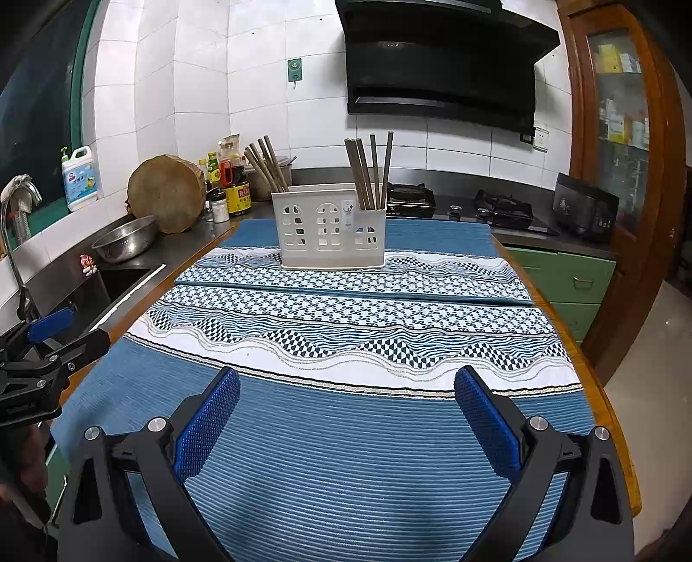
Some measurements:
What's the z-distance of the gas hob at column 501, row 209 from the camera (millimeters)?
Somewhere near 903mm.
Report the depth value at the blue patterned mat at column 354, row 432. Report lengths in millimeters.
About 221mm from the camera.
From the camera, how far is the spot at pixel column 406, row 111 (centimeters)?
Somewhere near 94.9cm.
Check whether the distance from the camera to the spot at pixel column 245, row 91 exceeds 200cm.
No
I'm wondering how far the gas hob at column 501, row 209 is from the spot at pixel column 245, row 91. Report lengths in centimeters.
I'd say 133.2cm.
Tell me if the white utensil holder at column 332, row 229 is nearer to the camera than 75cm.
Yes
